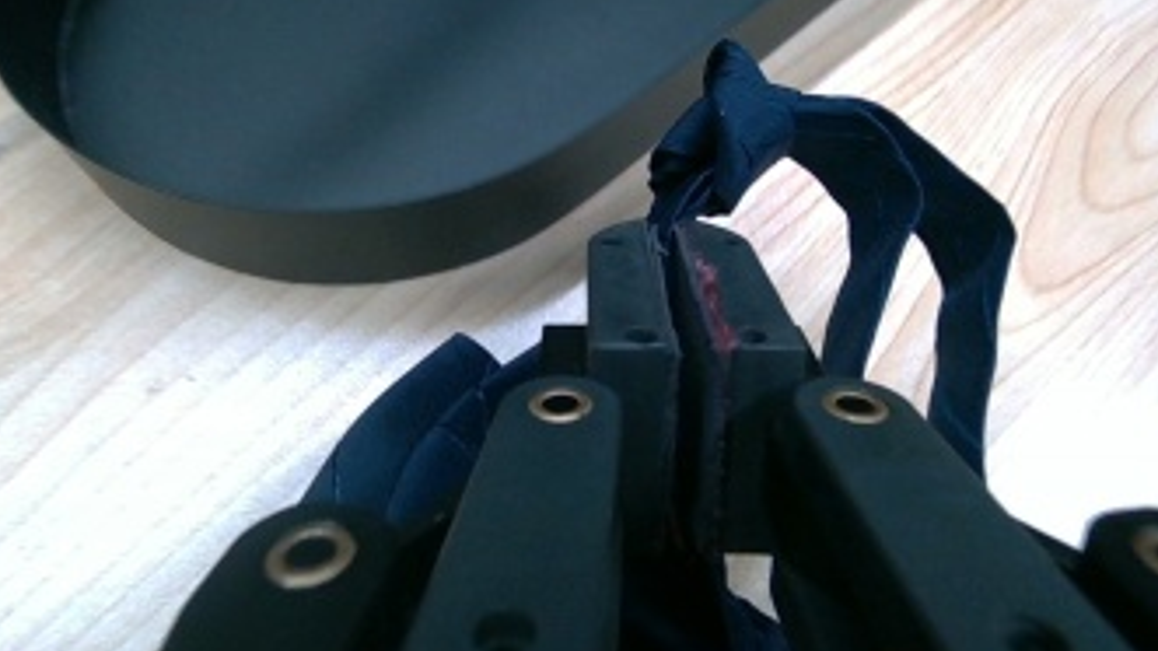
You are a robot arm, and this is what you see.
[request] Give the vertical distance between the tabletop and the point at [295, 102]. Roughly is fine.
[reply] 0 centimeters.
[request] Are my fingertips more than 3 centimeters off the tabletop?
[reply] Yes.
